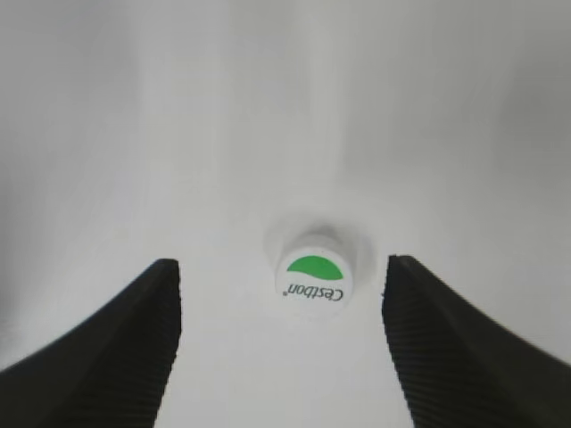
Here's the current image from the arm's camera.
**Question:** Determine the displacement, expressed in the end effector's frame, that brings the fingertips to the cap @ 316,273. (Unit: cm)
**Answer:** right 1.3cm / down 2.0cm / forward 3.7cm

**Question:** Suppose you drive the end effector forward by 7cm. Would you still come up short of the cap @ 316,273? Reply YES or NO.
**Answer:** NO

